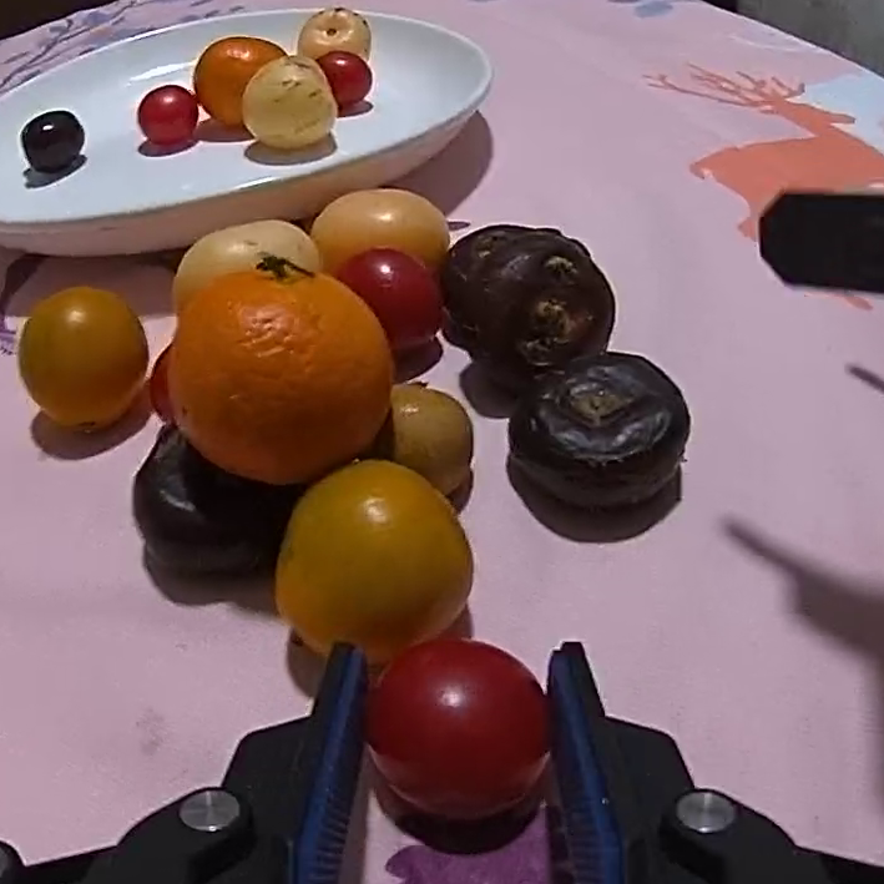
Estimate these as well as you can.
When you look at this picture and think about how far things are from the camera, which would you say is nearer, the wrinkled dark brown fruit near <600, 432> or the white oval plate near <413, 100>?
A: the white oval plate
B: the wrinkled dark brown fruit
B
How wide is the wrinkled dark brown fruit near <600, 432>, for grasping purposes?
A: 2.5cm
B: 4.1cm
B
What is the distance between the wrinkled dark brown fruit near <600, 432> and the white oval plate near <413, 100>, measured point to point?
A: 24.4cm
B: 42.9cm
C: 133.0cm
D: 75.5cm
A
